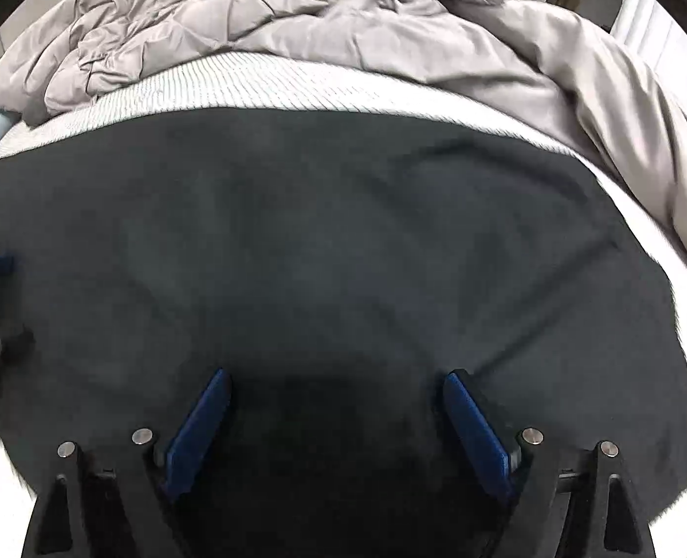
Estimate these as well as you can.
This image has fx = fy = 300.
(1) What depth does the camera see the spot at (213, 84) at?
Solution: The distance between the lens and the spot at (213, 84) is 32.7 cm.
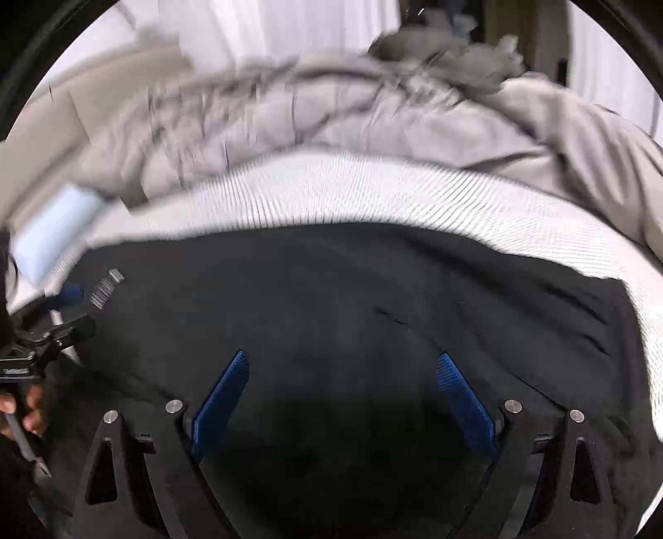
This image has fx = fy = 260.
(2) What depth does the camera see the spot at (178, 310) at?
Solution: The distance between the lens and the spot at (178, 310) is 23.4 cm.
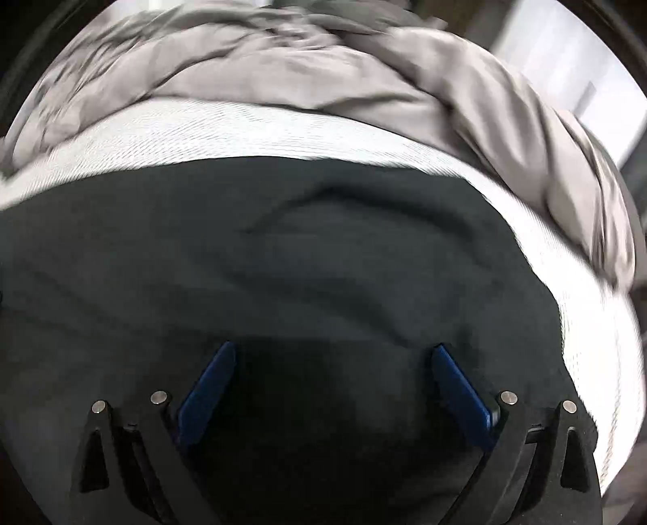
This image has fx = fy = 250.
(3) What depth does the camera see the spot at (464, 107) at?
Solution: The distance between the lens and the spot at (464, 107) is 26.7 cm.
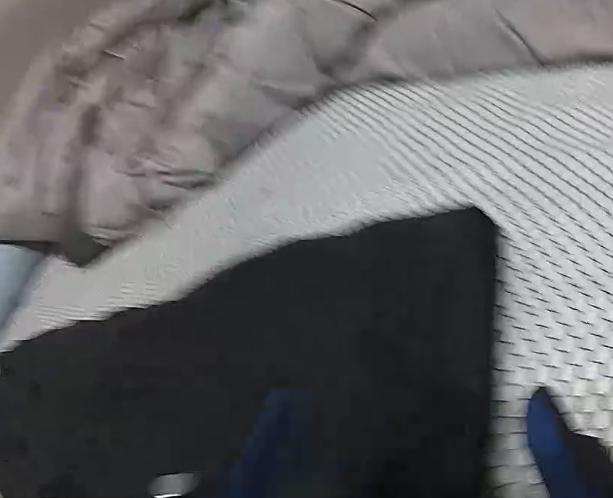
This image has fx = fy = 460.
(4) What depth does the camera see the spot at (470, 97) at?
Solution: The distance between the lens and the spot at (470, 97) is 37.1 cm.
